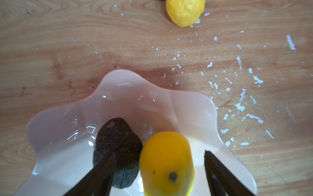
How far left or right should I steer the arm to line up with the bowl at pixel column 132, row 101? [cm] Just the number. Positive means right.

-3.4

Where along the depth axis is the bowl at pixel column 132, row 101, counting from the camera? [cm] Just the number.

14.4

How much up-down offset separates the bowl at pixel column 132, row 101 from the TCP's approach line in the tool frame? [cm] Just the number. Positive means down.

-1.5

